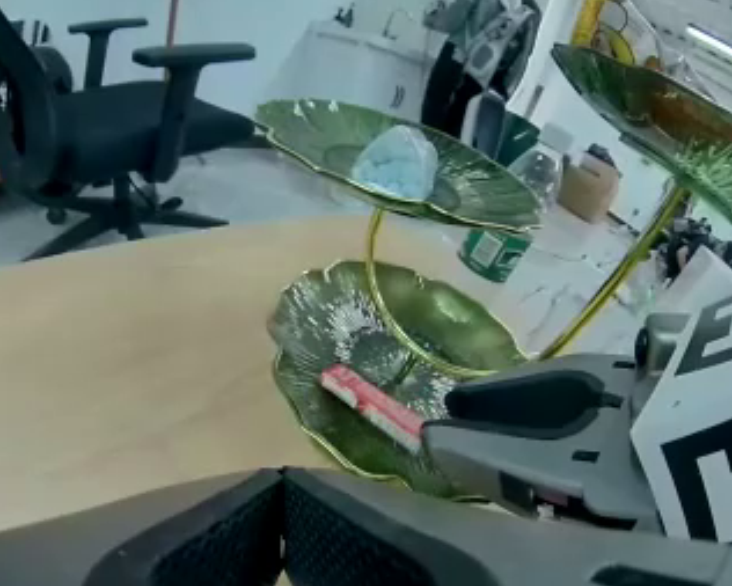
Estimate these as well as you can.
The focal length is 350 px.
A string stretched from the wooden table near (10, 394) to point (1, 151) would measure 67.6 centimetres.
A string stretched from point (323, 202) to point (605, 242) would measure 323.0 centimetres.
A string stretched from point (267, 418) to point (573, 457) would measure 18.9 centimetres.
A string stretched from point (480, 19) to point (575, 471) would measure 189.6 centimetres.
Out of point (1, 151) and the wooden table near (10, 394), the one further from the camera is point (1, 151).
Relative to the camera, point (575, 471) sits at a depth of 12.6 centimetres.
